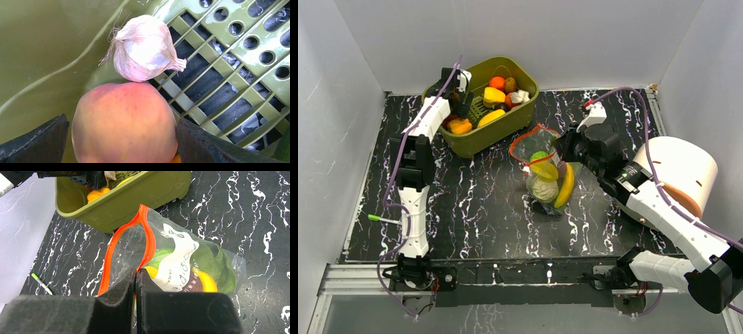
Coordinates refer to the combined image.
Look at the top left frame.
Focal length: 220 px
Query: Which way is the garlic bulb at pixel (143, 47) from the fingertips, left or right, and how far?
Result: 14 millimetres to the right
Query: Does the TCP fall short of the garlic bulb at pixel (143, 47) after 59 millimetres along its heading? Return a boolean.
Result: false
